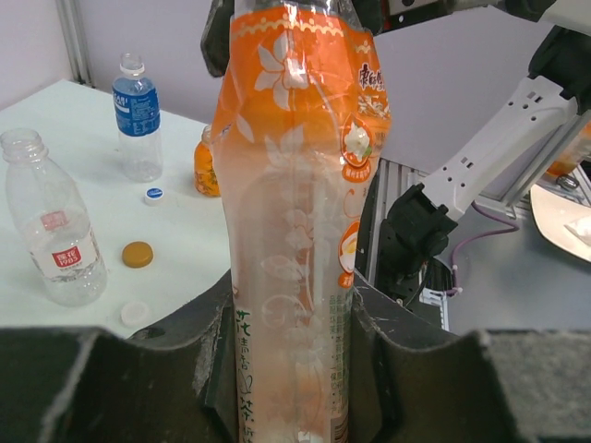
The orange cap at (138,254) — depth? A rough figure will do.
About 50 cm.
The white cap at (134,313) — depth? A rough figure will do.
About 44 cm.
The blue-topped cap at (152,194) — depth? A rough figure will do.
About 58 cm.
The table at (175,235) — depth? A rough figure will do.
About 55 cm.
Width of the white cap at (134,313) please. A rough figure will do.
About 3 cm.
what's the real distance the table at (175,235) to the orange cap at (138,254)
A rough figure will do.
About 7 cm.
